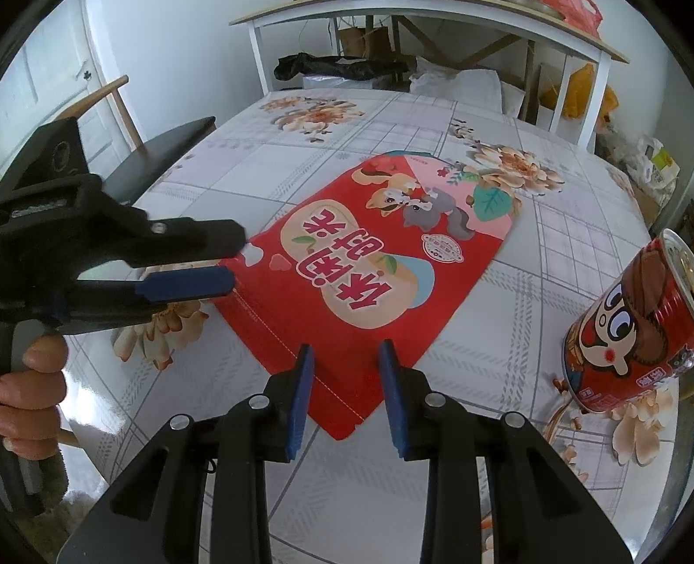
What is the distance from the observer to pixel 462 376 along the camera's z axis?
118 mm

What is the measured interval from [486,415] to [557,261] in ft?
0.422

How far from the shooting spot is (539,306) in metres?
0.136

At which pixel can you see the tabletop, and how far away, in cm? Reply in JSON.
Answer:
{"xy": [522, 312], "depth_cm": 13.5}

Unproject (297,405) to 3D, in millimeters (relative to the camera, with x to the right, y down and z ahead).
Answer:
(-16, 40, 80)

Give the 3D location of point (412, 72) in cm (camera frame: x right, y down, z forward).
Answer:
(27.7, -88.7, 85.6)

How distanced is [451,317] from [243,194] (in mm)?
196

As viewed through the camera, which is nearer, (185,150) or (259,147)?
(259,147)

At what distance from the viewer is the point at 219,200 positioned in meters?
0.218

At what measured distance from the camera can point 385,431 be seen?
107mm

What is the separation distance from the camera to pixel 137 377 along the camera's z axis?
0.409 ft

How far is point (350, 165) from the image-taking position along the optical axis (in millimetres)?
232

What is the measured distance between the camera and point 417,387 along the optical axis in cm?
8.6

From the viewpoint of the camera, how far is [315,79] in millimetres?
790

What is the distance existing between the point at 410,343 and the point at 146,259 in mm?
127

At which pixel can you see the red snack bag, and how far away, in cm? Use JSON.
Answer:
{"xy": [347, 277], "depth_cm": 15.5}

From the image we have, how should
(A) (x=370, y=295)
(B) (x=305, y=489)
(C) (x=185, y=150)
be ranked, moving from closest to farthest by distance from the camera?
(B) (x=305, y=489)
(A) (x=370, y=295)
(C) (x=185, y=150)

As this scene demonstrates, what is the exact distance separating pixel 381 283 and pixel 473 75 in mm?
1190

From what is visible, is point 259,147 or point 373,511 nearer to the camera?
point 373,511
